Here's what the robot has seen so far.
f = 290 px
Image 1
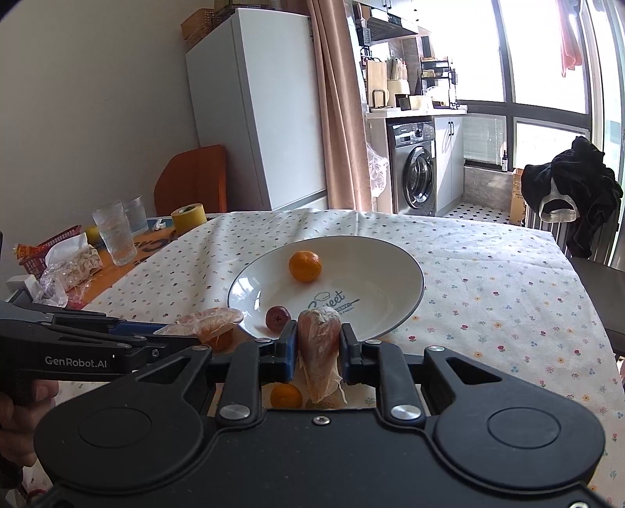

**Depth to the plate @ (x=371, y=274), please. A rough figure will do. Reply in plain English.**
Depth: 35 centimeters.

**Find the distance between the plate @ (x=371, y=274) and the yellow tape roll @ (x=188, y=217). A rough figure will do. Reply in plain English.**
That's roughly 46 centimeters.

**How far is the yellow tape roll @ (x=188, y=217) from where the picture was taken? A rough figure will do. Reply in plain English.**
It's about 61 centimeters away.

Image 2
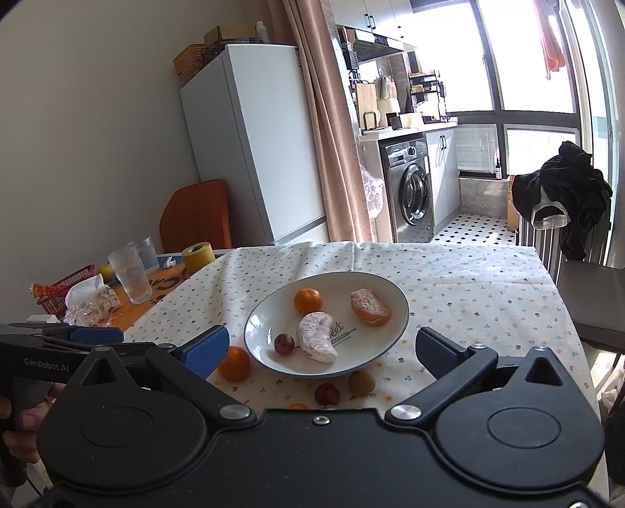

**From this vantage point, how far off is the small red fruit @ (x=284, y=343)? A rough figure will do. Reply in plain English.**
It's about 34 centimeters away.

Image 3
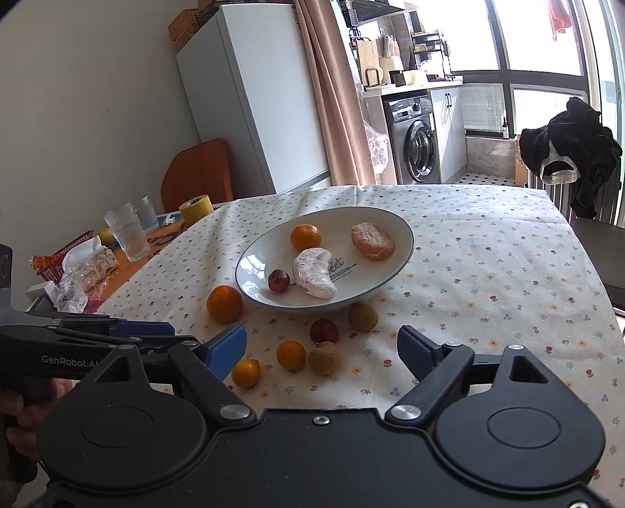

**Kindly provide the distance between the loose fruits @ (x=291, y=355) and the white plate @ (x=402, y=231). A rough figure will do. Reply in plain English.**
Somewhere around 19 centimeters.

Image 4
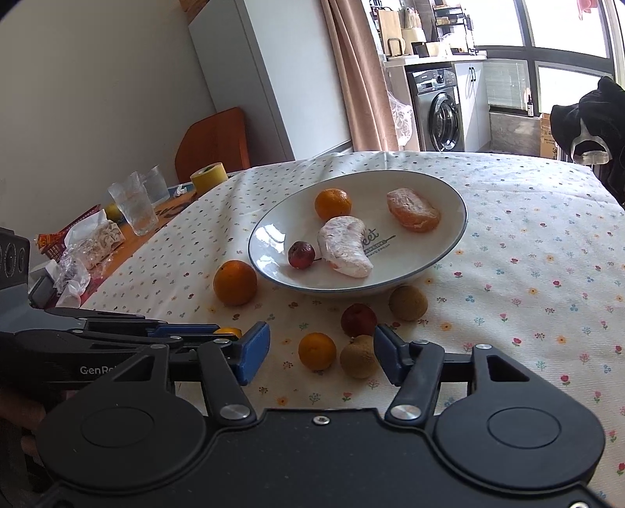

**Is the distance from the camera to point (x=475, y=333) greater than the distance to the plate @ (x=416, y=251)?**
No

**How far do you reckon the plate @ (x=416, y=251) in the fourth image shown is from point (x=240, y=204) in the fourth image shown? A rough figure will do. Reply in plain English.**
Somewhere around 30 centimeters.

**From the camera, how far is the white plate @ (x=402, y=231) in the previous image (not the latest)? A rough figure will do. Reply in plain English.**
Close to 33 centimeters.

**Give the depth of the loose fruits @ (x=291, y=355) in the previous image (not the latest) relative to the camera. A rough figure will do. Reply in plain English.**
It's about 24 centimeters away.

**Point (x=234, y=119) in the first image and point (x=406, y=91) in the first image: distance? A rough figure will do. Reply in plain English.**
I get 153 centimeters.

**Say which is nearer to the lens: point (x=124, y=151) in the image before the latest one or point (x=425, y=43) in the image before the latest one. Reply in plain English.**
Point (x=124, y=151) in the image before the latest one is closer to the camera.

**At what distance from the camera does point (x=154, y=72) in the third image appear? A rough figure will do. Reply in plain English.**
109 centimeters from the camera.

